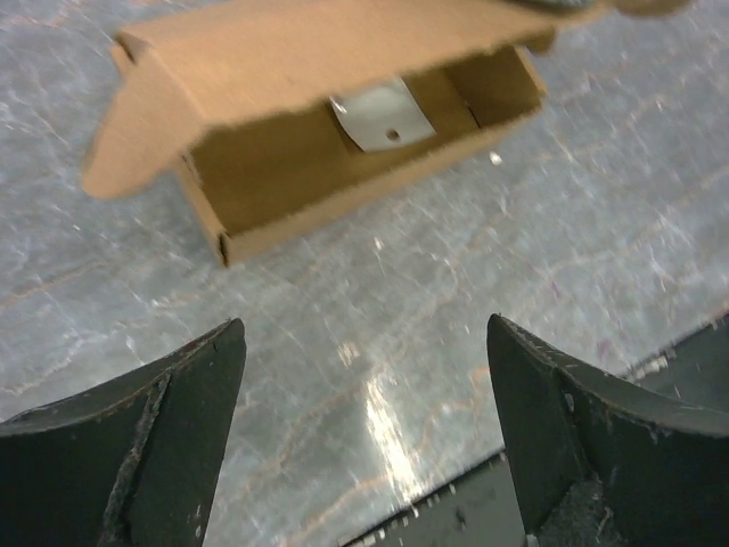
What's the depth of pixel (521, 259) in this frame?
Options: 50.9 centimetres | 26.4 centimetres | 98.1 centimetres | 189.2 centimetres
26.4 centimetres
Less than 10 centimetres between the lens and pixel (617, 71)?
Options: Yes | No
No
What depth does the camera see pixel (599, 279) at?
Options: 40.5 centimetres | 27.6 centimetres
27.6 centimetres
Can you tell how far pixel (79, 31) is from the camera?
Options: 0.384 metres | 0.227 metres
0.227 metres
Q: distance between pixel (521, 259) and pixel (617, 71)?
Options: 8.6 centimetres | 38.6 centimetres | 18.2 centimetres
18.2 centimetres
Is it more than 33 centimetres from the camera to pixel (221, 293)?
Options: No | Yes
No
